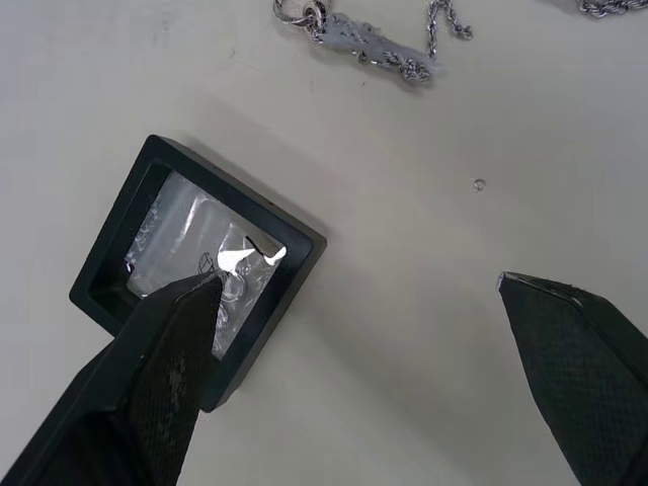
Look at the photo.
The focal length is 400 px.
[request] Using depth, how far is the spot at [406, 146] from the display case located at [269, 212]? Roughly is fine.
[reply] About 5 cm.
[request] Find the distance between the spot at [442, 220] and the spot at [328, 92]. Roughly is fine.
[reply] About 6 cm.
[request] At what distance from the camera does the spot at [459, 91] appear? Roughly is fine.
[reply] About 12 cm.
